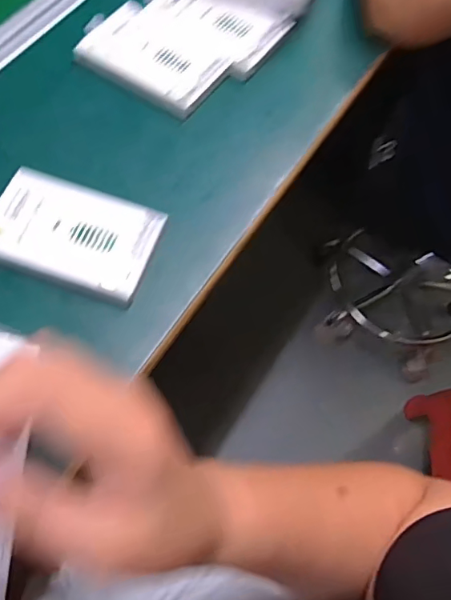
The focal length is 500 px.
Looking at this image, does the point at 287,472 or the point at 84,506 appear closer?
the point at 84,506

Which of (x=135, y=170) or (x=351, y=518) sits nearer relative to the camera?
(x=351, y=518)

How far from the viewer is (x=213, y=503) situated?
219 mm

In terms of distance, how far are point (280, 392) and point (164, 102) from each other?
0.764 m

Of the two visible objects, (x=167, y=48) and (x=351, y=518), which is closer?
(x=351, y=518)

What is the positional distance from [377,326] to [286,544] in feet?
3.158

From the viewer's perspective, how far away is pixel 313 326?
1.180 metres

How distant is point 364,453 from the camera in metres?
1.195

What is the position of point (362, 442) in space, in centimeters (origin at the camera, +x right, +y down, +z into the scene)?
(30.0, 33.3, 120.9)

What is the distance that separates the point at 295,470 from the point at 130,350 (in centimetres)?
17.5

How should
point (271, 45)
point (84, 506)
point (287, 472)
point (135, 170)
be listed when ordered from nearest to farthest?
point (84, 506)
point (287, 472)
point (135, 170)
point (271, 45)

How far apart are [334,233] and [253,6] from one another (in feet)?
2.071

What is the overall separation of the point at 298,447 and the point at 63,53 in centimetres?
90.7

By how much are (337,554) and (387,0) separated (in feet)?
1.682

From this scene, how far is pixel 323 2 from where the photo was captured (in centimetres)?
57.1

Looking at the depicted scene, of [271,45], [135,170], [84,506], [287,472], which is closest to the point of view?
[84,506]

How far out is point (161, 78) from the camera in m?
0.482

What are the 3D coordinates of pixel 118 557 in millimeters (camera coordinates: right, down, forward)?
(-39, 93, 172)

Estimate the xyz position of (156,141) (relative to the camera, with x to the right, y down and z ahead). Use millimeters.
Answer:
(-67, -143, 464)

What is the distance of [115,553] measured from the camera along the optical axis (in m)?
0.172

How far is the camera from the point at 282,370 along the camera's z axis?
1120mm

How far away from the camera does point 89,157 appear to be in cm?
44.4

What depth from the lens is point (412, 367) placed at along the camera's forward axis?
115.9 cm
